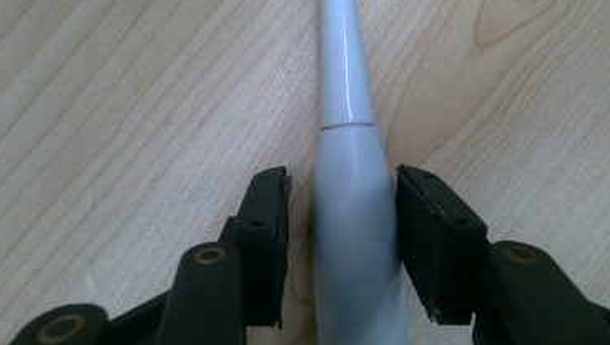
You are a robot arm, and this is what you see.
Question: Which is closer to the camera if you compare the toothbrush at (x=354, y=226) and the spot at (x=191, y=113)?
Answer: the toothbrush at (x=354, y=226)

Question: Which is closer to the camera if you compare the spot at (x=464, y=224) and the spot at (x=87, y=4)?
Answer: the spot at (x=464, y=224)

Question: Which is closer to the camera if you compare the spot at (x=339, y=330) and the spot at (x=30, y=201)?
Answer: the spot at (x=339, y=330)

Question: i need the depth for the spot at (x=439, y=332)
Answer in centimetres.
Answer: approx. 11.0 cm

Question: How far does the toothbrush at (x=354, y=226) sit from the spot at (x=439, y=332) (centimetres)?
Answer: approx. 5.4 cm

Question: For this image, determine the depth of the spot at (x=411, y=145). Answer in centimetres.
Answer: approx. 11.2 cm

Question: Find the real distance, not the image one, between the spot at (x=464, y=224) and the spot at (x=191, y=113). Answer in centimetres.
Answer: approx. 8.2 cm

